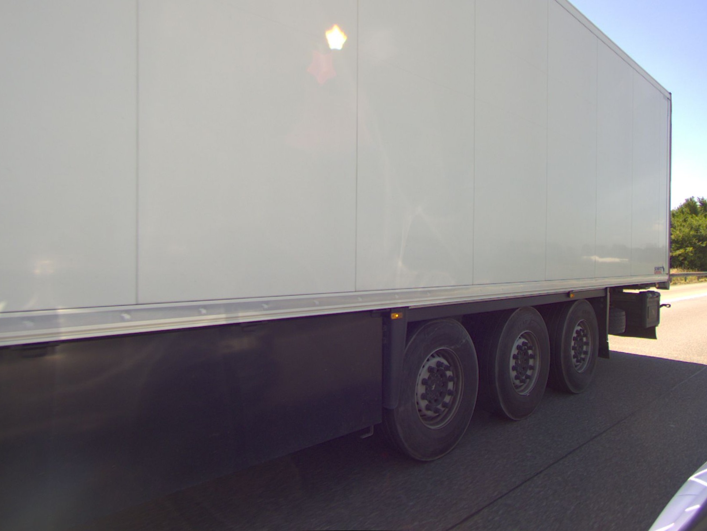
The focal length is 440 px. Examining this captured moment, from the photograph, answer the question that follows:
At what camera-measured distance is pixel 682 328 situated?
9.64 m

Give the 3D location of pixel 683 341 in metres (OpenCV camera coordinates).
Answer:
(6.01, 1.33, 8.02)

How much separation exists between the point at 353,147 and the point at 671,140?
6.64 meters

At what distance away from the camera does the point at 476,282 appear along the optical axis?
10.8 feet

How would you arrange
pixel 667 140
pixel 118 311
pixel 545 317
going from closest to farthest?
pixel 118 311 < pixel 545 317 < pixel 667 140

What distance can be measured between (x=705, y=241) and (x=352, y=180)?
55637 mm

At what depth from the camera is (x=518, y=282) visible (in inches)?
146

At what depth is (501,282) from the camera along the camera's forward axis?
3.50 metres

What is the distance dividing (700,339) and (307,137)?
9344mm

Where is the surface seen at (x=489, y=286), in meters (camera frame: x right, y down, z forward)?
(1.07, 0.16, 3.43)

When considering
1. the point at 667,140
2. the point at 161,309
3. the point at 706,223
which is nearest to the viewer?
the point at 161,309

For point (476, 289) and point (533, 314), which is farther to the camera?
point (533, 314)

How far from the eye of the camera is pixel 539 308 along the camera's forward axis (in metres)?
5.29

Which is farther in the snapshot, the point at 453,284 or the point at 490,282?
the point at 490,282

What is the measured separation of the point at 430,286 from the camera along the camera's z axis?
3091mm

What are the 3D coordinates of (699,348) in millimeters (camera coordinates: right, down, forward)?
(5853, 1356, 7441)

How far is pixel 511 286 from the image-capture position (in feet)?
11.8

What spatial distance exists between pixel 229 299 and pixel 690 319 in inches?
510

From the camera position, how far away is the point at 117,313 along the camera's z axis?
5.58 ft

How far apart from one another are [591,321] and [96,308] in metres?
5.30

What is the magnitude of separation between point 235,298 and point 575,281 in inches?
151

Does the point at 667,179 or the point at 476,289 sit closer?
the point at 476,289

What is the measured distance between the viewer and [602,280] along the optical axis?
498cm
